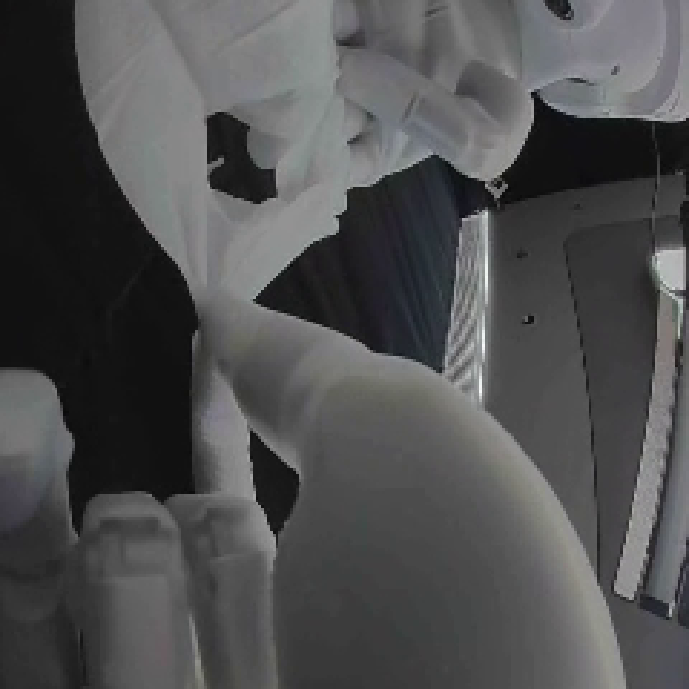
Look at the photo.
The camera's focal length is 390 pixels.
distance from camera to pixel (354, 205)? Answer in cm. 134.3cm.
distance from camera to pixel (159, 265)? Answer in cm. 58.6cm.
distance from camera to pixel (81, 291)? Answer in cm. 45.8cm.
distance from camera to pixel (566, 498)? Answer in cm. 136.0cm.
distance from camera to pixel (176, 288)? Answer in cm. 61.3cm.
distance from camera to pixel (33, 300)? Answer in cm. 39.3cm.
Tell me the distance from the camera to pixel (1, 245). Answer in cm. 36.1cm.
